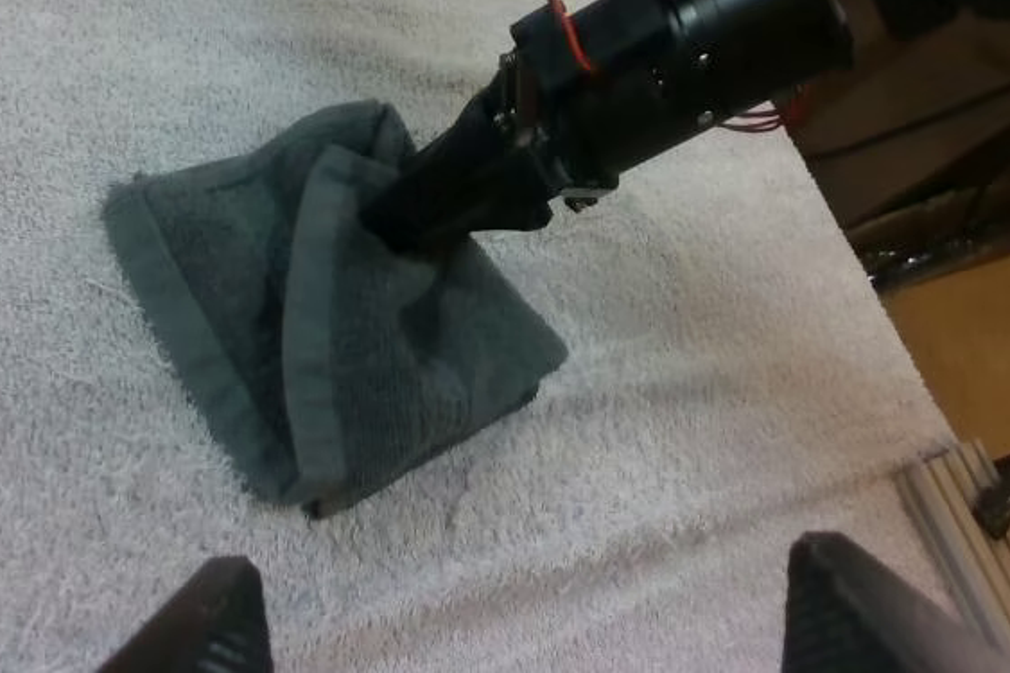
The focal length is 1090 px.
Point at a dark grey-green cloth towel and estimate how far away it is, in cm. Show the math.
Position in the image: (336, 359)
Edge pixels: (251, 154), (428, 458)
Apparent size = sqrt((428 - 251)**2 + (458 - 154)**2) = 352 px
True size ~ 12.4 cm
Depth = focal length * true size / apparent size = 1090 * 12.4 / 352 = 38.4 cm
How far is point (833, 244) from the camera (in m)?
0.592
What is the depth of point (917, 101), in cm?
90.7
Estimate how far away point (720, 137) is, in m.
0.582
